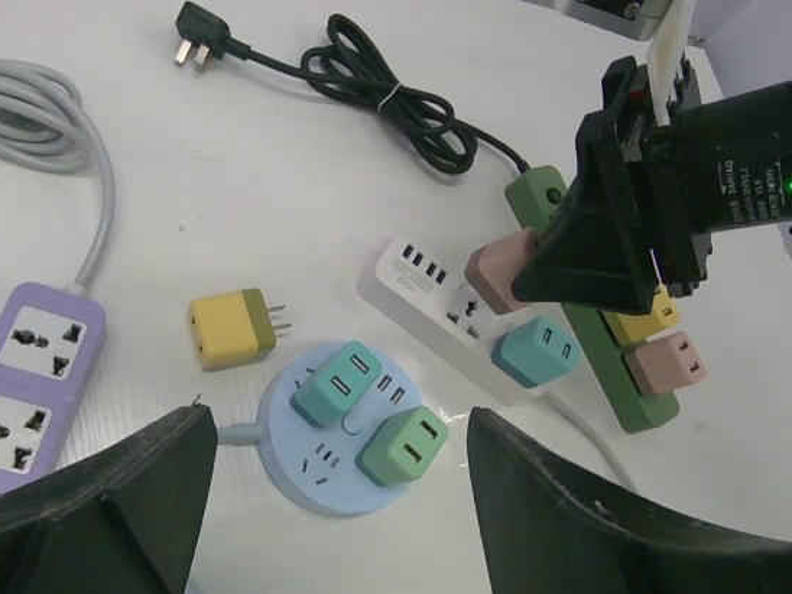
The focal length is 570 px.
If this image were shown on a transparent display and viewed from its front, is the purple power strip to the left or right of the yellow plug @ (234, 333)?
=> left
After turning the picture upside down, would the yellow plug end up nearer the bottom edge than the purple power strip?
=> yes
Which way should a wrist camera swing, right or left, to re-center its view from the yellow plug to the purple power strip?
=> left
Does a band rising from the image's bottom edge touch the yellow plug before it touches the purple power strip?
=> no
